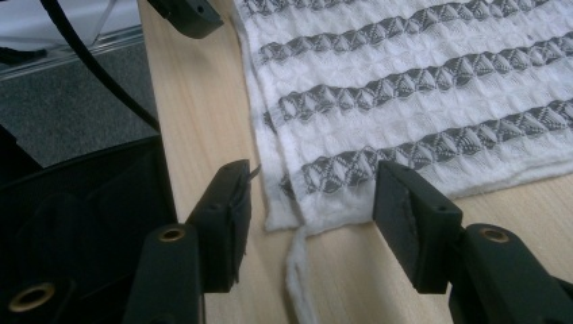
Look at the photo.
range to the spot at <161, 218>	25.2 cm
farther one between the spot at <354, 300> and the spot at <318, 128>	the spot at <318, 128>
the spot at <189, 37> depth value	14.9 cm
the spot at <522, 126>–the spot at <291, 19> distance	12.4 cm
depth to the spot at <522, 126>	12.9 cm
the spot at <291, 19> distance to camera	16.2 cm
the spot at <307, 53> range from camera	15.1 cm
